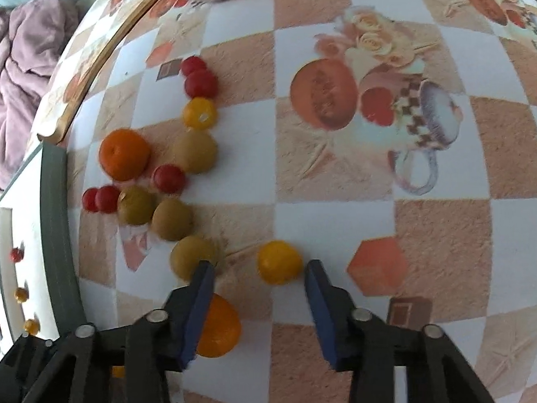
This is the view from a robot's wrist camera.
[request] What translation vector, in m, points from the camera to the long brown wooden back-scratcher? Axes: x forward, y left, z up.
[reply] (0.232, 0.225, 0.130)
